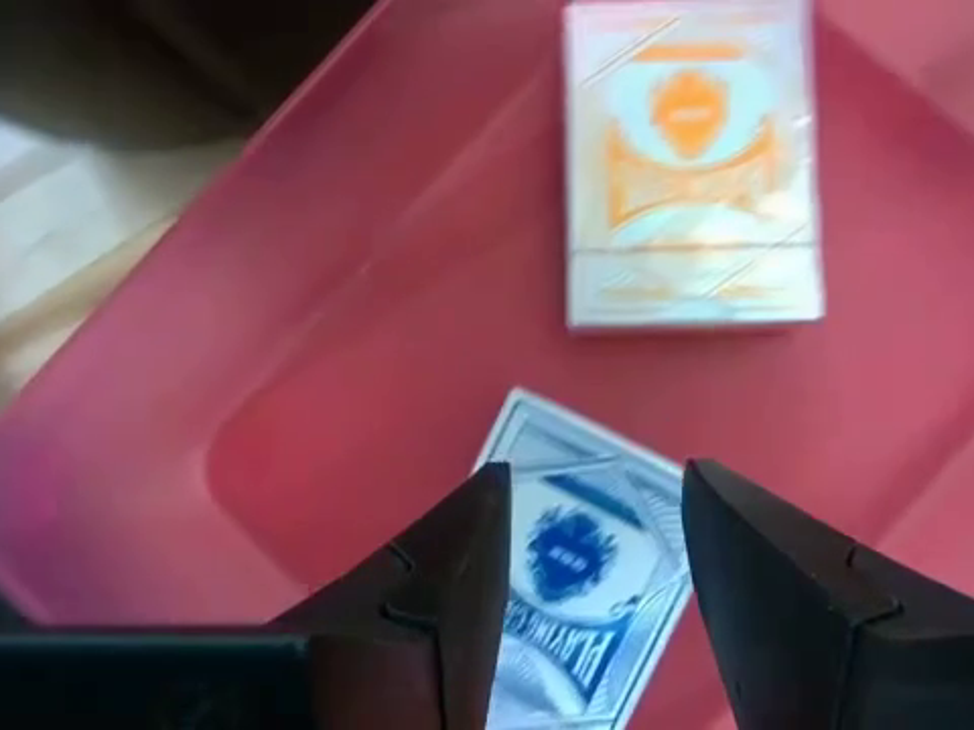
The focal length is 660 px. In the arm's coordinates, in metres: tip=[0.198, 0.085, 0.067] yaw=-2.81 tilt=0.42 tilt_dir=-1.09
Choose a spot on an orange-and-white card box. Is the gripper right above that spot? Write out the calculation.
Orange-and-white card box: pixel (690, 110)
Going straight down, the gripper lands at: (597, 460)
Gap right in the picture ≈ 0.027 m
Gap up in the picture ≈ 0.092 m
Picture right, in the arm's axes = (cos(yaw), sin(yaw)) = (cos(-2.81), sin(-2.81)) = (-0.946, -0.326)
Picture up, in the arm's axes = (-sin(yaw), cos(yaw)) = (0.326, -0.946)
Move = gap right × picture right + gap up × picture up = 0.027 × (-0.946, -0.326) + 0.092 × (0.326, -0.946) = (0.004, -0.096) m
Target = tip + move = (0.198, 0.085) + (0.004, -0.096) = (0.202, -0.011) m
Distance to move = √(0.004² + (-0.096)²) = 0.096 m
Lined up (within 0.02 m)? 0.096 ≥ 0.02, so no
